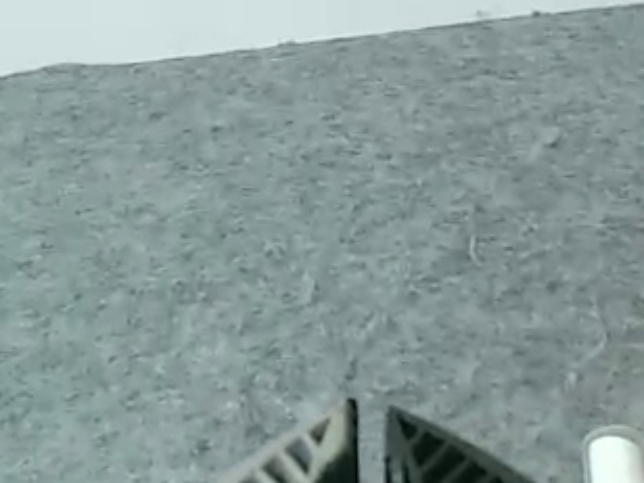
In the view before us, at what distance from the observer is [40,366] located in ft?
0.966

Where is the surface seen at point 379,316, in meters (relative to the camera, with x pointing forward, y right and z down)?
(0.287, 0.017, 0.023)

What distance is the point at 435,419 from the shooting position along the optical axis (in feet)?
0.838

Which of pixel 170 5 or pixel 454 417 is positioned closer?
pixel 454 417

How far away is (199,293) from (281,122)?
0.095 m

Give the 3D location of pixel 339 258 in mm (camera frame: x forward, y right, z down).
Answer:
(309, 6, 6)

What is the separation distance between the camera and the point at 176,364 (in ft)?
0.938

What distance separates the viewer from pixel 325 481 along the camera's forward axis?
0.116m

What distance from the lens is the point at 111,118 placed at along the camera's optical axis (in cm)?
39.2

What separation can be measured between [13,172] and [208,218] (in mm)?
85

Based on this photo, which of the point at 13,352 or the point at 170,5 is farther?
the point at 170,5

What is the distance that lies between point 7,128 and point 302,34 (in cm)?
13.0

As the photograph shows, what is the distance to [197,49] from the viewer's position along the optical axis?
438 mm

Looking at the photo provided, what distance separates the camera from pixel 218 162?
0.359 m

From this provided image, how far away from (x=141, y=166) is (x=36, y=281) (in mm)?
63

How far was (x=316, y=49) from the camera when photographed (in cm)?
42.0

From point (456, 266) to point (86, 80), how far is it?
200mm

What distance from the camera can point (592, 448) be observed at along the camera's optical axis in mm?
229

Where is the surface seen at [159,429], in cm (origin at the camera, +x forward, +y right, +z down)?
(26.9, -4.4, 5.2)

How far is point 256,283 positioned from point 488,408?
90 millimetres
